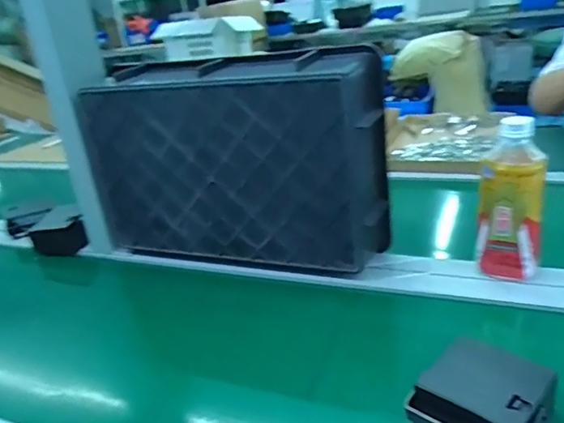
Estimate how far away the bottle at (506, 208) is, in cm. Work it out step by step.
Endpoints: (519, 115), (503, 278)
Real size ≈ 19.0 cm
Apparent size = √((519 - 503)² + (278 - 115)²) = 164 px
Focal length ≈ 500 px
Distance from the camera = focal length × real size / apparent size = 500 × 19.0 / 164 = 57.9 cm
